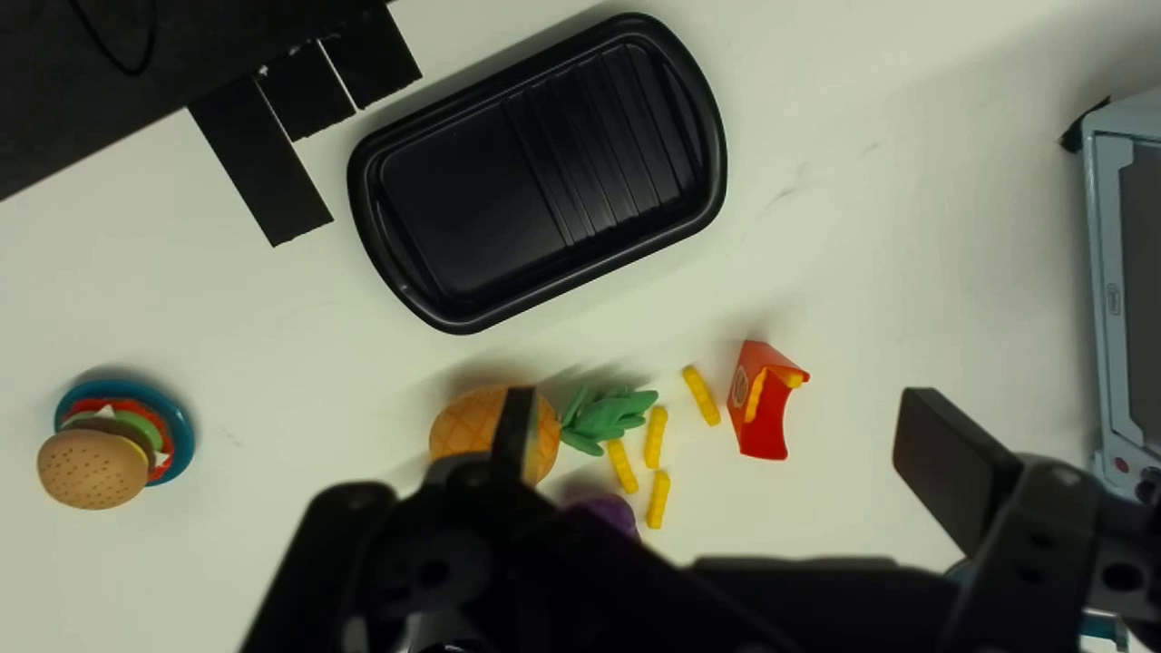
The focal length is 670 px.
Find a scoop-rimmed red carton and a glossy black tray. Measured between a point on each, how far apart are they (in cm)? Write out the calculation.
Scoop-rimmed red carton: at (770, 412), depth ≈ 50.7 cm
Glossy black tray: at (472, 213), depth ≈ 47.9 cm
Gap in the image plane ≈ 26.7 cm
Depth gap = 50.7 − 47.9 = 2.8 cm
Distance = √(gap in the image plane² + depth gap²) = √(26.7² + 2.8²) = 26.8 cm
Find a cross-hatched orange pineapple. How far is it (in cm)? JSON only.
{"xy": [469, 425], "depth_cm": 47.9}
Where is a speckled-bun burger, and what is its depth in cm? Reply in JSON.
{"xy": [93, 469], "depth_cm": 47.3}
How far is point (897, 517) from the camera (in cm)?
61.2
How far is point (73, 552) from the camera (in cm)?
56.7
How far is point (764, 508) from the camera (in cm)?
59.8
